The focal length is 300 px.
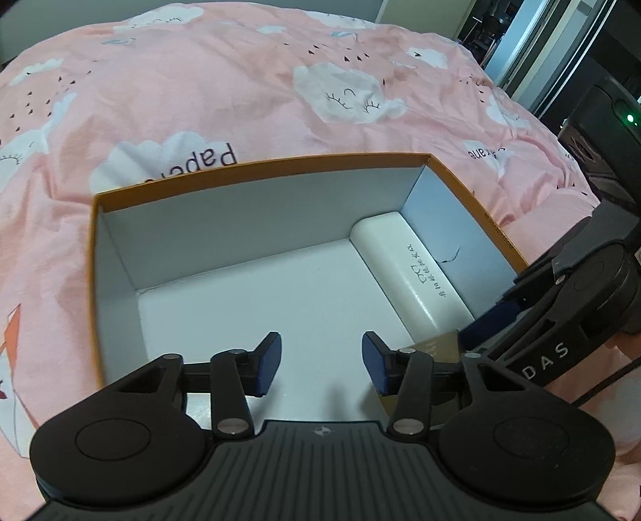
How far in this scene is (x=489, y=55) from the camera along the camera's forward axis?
6.942 feet

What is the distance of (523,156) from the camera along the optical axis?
0.413 m

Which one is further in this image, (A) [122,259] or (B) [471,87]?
(B) [471,87]

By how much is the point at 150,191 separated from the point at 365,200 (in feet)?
0.603

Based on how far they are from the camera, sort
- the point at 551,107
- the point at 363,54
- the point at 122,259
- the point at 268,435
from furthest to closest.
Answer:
the point at 551,107
the point at 363,54
the point at 122,259
the point at 268,435

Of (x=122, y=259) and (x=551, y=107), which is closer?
(x=122, y=259)

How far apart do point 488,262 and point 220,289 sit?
0.229m

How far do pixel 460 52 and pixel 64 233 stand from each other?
1.106 m

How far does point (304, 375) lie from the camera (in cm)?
22.2

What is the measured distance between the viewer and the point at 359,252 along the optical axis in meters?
0.290

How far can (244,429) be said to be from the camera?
6.3cm

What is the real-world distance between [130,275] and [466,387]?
23.4 centimetres

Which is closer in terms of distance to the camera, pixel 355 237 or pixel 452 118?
pixel 355 237

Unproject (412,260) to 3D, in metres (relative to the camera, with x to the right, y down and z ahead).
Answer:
(0.086, -0.012, 0.275)

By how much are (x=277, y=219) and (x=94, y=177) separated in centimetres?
18.7

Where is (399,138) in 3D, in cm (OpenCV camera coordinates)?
(9.9, -17.0, 34.9)

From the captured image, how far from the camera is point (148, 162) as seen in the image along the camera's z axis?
0.233m

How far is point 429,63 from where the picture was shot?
0.647 m

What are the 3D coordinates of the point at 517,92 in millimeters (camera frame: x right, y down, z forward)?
(1200, -1101, 1309)

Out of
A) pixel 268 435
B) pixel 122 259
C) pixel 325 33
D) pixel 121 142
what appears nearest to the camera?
pixel 268 435

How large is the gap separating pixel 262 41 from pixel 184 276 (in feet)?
1.129

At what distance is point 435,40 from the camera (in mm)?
739

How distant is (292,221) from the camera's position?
249 millimetres
